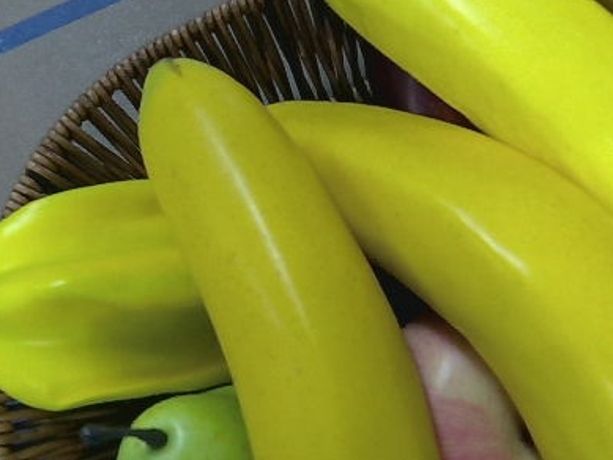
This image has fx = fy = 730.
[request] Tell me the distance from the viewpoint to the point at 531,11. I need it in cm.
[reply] Roughly 17.0 centimeters.
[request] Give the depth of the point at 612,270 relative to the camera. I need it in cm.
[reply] Roughly 14.8 centimeters.
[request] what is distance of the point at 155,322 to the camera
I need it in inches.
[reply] Roughly 7.7 inches.
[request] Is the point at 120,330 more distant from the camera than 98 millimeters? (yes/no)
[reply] Yes.
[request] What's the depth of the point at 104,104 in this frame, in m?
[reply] Roughly 0.253 meters.
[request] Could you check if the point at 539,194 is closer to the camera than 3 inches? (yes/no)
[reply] No.
